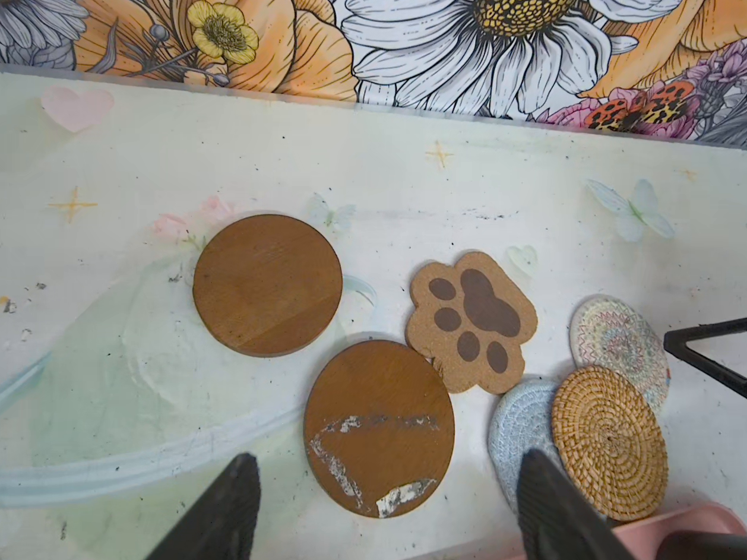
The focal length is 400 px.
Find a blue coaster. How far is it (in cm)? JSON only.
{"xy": [522, 416], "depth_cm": 32.0}
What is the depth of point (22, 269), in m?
0.274
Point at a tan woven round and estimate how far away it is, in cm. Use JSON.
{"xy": [605, 426], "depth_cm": 33.1}
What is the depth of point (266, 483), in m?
0.256
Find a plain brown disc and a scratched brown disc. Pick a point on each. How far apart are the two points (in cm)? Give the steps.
Plain brown disc: at (269, 270), depth: about 31.1 cm
Scratched brown disc: at (379, 408), depth: about 28.7 cm
Offset in the image plane: about 12.6 cm
Depth offset = 31.1 - 28.7 = 2.4 cm
Total distance = sqrt(offset in the image plane^2 + depth offset^2) = sqrt(12.6^2 + 2.4^2) = 12.8 cm
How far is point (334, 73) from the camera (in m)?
0.428
